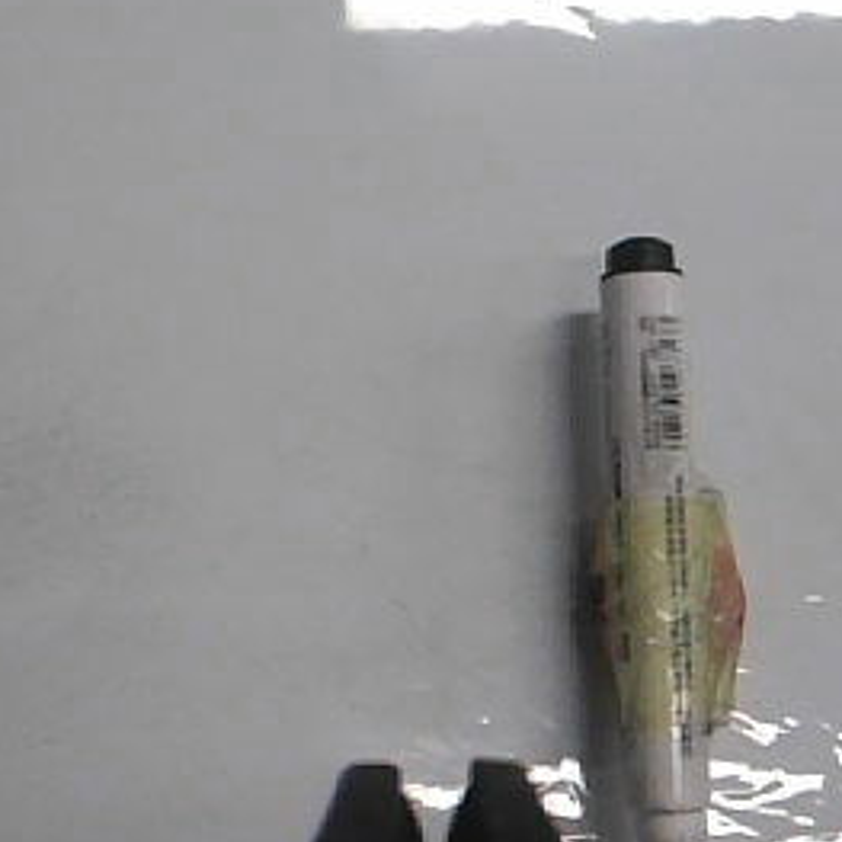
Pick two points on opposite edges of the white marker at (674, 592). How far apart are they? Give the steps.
Real span: about 2.7 cm
Opposite edges: (603, 600), (740, 586)
Span in pixels = sqrt((740 - 603)^2 + (600 - 586)^2) = 138 px
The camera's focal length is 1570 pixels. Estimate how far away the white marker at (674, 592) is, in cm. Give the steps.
Depth = focal length * real span / span in pixels = 1570 * 2.7 / 138 = 30.7 cm
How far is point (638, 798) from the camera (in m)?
0.284
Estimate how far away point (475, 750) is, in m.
0.303
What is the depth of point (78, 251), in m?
0.305
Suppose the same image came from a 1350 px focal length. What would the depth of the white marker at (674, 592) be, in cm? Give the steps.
Depth = focal length * real span / span in pixels = 1350 * 2.7 / 138 = 26.4 cm
